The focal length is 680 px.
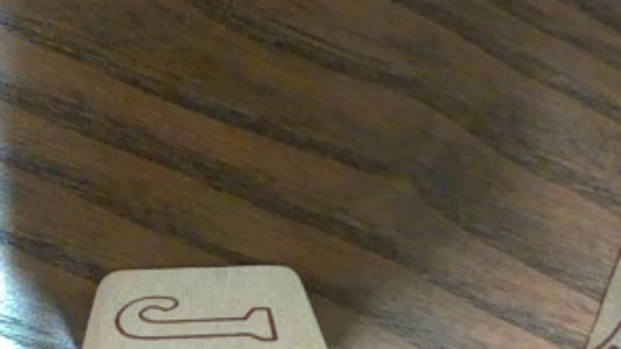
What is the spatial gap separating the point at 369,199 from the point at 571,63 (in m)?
0.03

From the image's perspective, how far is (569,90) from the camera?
4.04 inches

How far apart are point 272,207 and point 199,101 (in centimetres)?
1.9

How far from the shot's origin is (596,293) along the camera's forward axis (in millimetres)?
114

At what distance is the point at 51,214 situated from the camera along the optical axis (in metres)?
0.09

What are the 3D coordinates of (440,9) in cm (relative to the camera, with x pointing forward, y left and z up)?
(9.5, -1.7, 2.2)

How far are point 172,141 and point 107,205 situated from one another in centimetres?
1.3

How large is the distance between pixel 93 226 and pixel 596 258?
0.08 metres

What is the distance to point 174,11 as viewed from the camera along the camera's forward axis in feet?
0.29

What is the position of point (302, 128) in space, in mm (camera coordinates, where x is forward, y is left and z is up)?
(96, 2, 6)

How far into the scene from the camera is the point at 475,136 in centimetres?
10.2

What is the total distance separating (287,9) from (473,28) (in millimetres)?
26

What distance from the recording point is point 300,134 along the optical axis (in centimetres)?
9.6

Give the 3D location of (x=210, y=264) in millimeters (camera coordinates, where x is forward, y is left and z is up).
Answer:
(100, 15, -13)

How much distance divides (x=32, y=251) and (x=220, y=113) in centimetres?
3.4

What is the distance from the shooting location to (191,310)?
3.40 inches

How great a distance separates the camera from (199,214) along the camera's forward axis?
9.7 centimetres

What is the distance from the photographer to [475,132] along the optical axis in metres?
0.10
